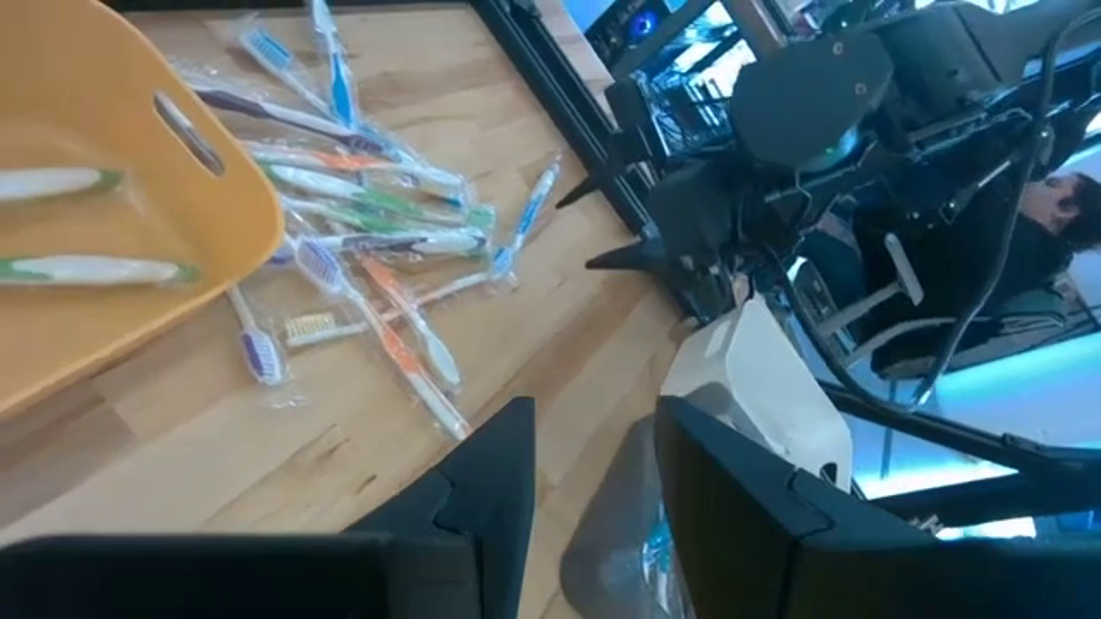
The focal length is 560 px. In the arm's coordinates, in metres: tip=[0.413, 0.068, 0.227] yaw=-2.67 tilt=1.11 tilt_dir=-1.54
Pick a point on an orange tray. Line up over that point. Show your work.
Orange tray: pixel (86, 76)
Going straight down, the gripper lands at: (254, 571)
Offset right in the image ≈ -0.141 m
Offset up in the image ≈ 0.184 m
Image right, in the arm's axes = (cos(yaw), sin(yaw)) = (cos(-2.67), sin(-2.67)) = (-0.891, -0.454)
Image up, in the arm's axes = (-sin(yaw), cos(yaw)) = (0.454, -0.891)
Move = offset right · image right + offset up · image up = -0.141 · (-0.891, -0.454) + 0.184 · (0.454, -0.891) = (0.209, -0.100) m
Target = tip + move = (0.413, 0.068) + (0.209, -0.100) = (0.622, -0.032) m
Length of the move = √(0.209² + (-0.100)²) = 0.232 m
Lined up before moving (within 0.02 m)? 0.232 ≥ 0.02, so no
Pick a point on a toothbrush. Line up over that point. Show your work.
Toothbrush: pixel (319, 265)
Going straight down, the gripper lands at: (254, 571)
Offset right in the image ≈ -0.017 m, ignoring height (the point only appears right of the landing spot because of the viewpoint)
Offset up in the image ≈ 0.156 m
Image right, in the arm's axes = (cos(yaw), sin(yaw)) = (cos(-2.67), sin(-2.67)) = (-0.891, -0.454)
Image up, in the arm's axes = (-sin(yaw), cos(yaw)) = (0.454, -0.891)
Move = offset right · image right + offset up · image up = -0.017 · (-0.891, -0.454) + 0.156 · (0.454, -0.891) = (0.086, -0.131) m
Target = tip + move = (0.413, 0.068) + (0.086, -0.131) = (0.499, -0.063) m
Length of the move = √(0.086² + (-0.131)²) = 0.157 m
Lined up before moving (within 0.02 m)? 0.157 ≥ 0.02, so no
